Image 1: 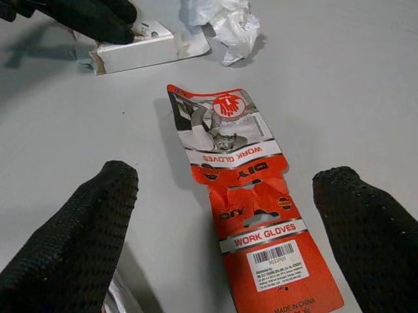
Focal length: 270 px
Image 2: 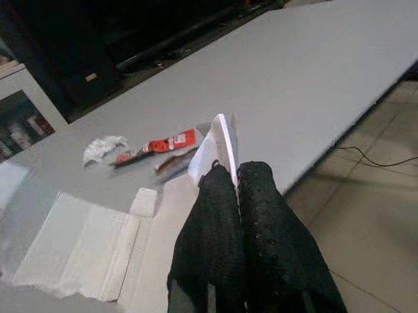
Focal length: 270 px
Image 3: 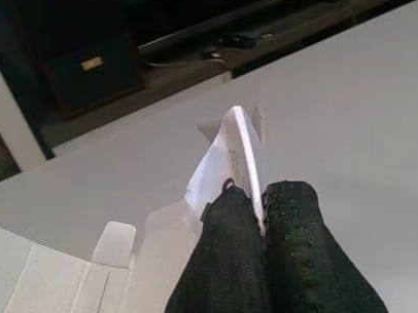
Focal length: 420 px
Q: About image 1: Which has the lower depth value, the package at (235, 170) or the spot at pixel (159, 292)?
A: The spot at pixel (159, 292).
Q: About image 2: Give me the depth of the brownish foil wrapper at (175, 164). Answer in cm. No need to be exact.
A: 37 cm.
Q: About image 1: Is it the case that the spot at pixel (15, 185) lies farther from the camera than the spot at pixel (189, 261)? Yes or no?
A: Yes.
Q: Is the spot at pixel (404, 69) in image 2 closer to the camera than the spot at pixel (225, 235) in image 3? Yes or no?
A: No.
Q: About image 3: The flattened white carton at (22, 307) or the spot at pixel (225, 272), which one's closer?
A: The spot at pixel (225, 272).
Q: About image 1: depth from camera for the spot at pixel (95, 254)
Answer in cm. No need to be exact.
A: 7 cm.
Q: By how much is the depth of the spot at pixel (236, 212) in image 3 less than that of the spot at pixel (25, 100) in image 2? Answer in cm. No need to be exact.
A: 104 cm.
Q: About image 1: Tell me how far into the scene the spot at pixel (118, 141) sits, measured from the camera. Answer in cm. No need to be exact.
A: 18 cm.
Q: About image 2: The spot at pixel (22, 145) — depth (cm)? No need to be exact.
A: 114 cm.
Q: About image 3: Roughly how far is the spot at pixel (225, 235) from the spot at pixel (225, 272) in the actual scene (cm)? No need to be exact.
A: 1 cm.
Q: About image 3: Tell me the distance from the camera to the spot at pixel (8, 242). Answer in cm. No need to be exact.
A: 18 cm.
